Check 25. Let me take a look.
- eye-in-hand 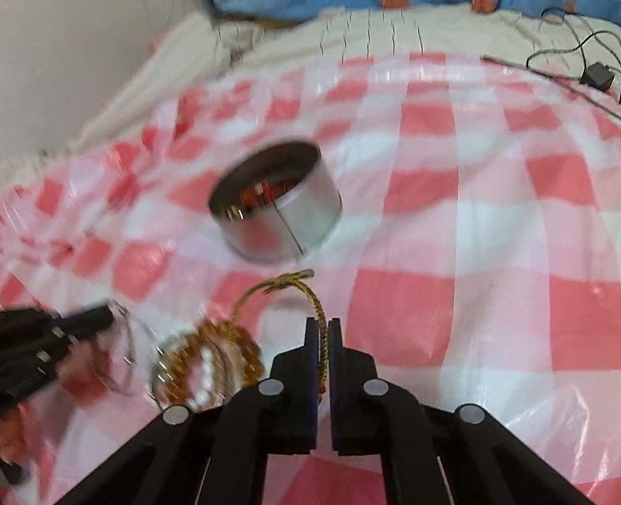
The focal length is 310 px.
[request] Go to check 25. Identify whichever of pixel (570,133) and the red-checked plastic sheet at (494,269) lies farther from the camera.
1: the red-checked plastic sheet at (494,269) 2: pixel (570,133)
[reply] 2: pixel (570,133)
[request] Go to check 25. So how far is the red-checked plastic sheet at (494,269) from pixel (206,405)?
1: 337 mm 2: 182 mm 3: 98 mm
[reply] 2: 182 mm
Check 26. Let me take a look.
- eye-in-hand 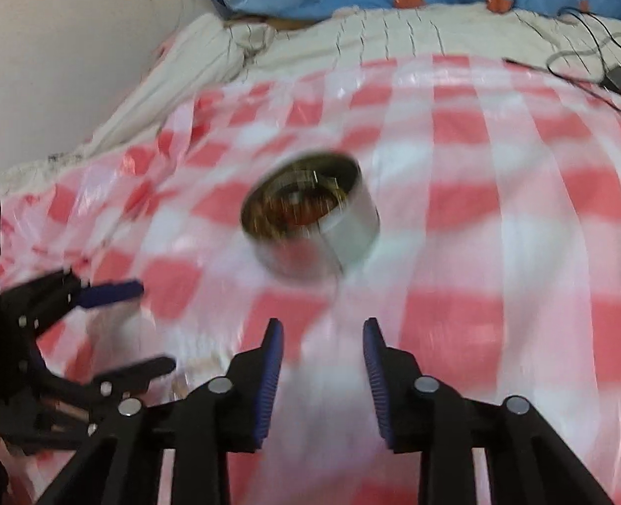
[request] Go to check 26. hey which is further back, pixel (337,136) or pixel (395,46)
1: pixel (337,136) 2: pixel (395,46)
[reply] 2: pixel (395,46)
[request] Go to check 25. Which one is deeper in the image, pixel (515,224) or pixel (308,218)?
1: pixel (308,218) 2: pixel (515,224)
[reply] 1: pixel (308,218)
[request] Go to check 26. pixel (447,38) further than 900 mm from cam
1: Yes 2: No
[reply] 2: No
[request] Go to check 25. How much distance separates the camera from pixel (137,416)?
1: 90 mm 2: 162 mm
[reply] 2: 162 mm
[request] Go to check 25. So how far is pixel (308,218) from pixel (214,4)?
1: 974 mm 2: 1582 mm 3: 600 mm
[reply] 1: 974 mm
